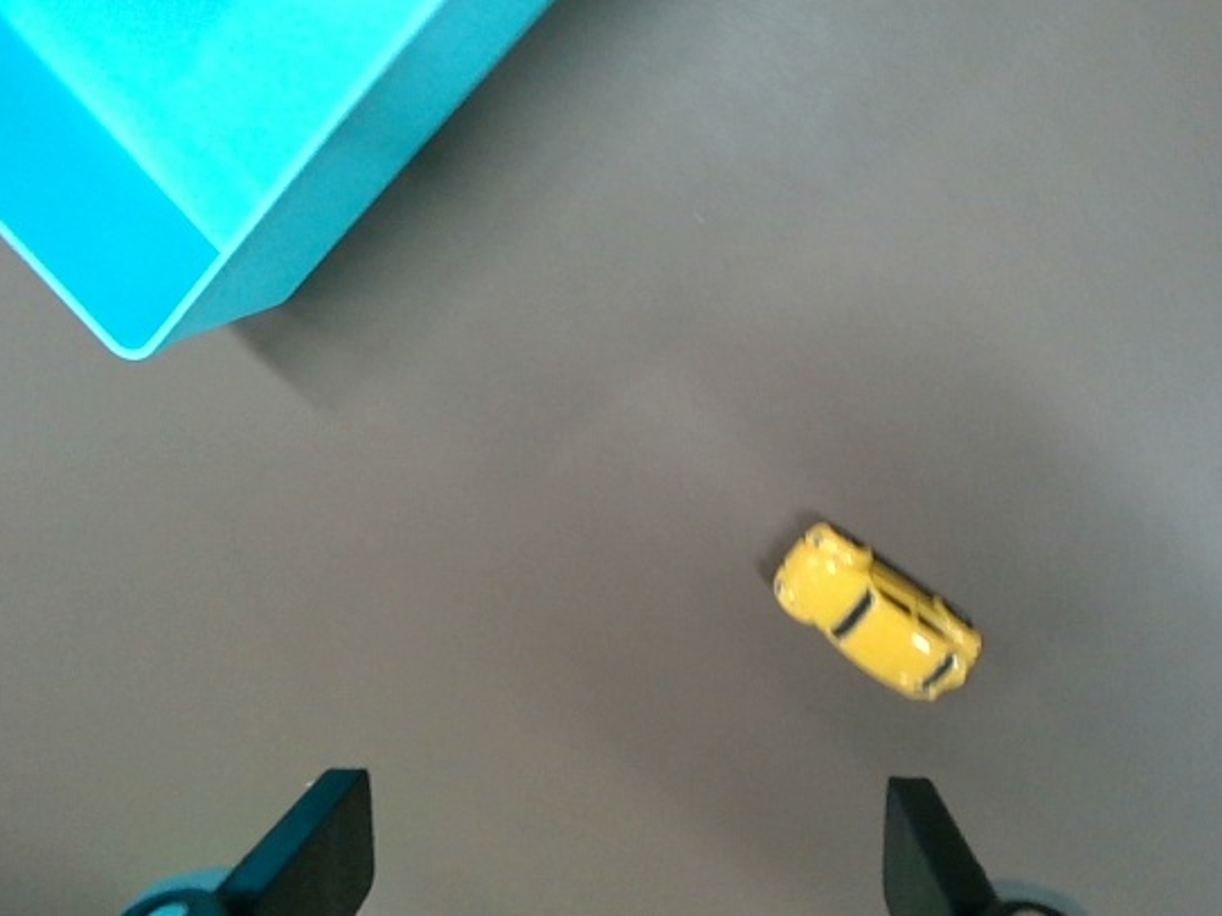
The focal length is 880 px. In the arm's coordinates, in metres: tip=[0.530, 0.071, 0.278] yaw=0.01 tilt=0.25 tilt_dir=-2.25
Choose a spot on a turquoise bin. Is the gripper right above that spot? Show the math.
Turquoise bin: at (298, 196)
Spot straight below the gripper: (754, 462)
Offset right in the picture ≈ -0.172 m
Offset up in the picture ≈ 0.127 m
Picture right, in the arm's axes = (cos(yaw), sin(yaw)) = (cos(0.01), sin(0.01)) = (1.000, 0.010)
Picture up, in the arm's axes = (-sin(yaw), cos(yaw)) = (-0.010, 1.000)
Move = offset right × picture right + offset up × picture up = -0.172 × (1.000, 0.010) + 0.127 × (-0.010, 1.000) = (-0.173, 0.125) m
New position = tip + move = (0.530, 0.071) + (-0.173, 0.125) = (0.357, 0.196) m
Distance to move = √((-0.173)² + 0.125²) = 0.213 m
Lined up (within 0.02 m)? 0.213 ≥ 0.02, so no
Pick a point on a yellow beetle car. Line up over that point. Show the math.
Yellow beetle car: at (878, 613)
Spot straight below the gripper: (754, 462)
Offset right in the picture ≈ 0.062 m
Offset up in the picture ≈ -0.067 m
Picture right, in the arm's axes = (cos(yaw), sin(yaw)) = (cos(0.01), sin(0.01)) = (1.000, 0.010)
Picture up, in the arm's axes = (-sin(yaw), cos(yaw)) = (-0.010, 1.000)
Move = offset right × picture right + offset up × picture up = 0.062 × (1.000, 0.010) + (-0.067) × (-0.010, 1.000) = (0.063, -0.066) m
New position = tip + move = (0.530, 0.071) + (0.063, -0.066) = (0.593, 0.005) m
Distance to move = √(0.063² + (-0.066)²) = 0.091 m
Already lined up (within 0.02 m)? 0.091 ≥ 0.02, so no
